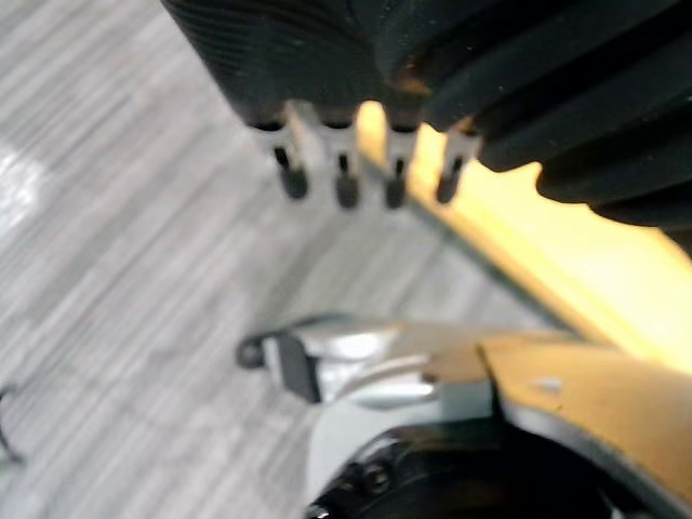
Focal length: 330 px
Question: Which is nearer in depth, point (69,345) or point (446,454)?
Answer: point (446,454)

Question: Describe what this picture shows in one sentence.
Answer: A blurry close-up shows a robotic hand with black and silver fingers above a grey streaked floor, with a bright yellow surface on the right.

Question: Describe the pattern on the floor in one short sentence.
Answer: It has fine, wood-like streaks running diagonally.

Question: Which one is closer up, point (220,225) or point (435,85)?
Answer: point (435,85)

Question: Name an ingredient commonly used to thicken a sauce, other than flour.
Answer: Cornstarch

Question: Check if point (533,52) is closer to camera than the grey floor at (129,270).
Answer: yes

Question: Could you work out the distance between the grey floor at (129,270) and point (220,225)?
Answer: 14.6 centimeters

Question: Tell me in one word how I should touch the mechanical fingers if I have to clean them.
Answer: Gently

